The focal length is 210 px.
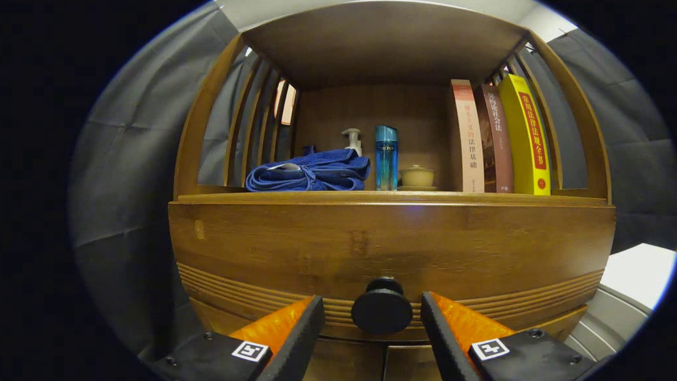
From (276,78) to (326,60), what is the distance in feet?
0.494

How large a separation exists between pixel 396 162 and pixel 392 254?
1.342ft

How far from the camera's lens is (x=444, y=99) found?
1.783ft

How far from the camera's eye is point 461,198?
15.7cm

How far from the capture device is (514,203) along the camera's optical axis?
143mm

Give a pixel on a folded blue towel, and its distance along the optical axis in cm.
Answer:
(310,172), 33.0 cm

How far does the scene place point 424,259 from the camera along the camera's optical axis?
6.23 inches

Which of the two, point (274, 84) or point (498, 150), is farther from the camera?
point (274, 84)

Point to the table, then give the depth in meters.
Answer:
(391,197), 0.173 meters

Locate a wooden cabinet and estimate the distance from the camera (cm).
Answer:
(391, 238), 16.8 cm

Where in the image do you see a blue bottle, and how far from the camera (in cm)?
(386,157), 52.7 cm

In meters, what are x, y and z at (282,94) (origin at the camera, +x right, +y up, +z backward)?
(-0.170, 0.316, -0.536)

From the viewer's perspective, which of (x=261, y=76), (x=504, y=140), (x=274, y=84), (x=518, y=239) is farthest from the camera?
(x=274, y=84)

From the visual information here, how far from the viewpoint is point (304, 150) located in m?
0.611

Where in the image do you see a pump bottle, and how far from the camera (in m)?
[354, 141], 0.567 m

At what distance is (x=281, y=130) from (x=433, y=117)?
0.439 metres

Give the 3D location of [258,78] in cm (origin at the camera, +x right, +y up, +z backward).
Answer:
(-21.0, 32.0, -42.8)

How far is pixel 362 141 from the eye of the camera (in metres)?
0.601

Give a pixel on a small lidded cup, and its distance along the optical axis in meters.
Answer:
(416, 176), 0.484 meters

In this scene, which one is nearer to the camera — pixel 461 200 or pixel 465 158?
pixel 461 200

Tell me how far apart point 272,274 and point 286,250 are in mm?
35

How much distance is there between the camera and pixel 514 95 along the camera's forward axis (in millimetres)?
276

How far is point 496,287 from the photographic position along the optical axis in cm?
13.6
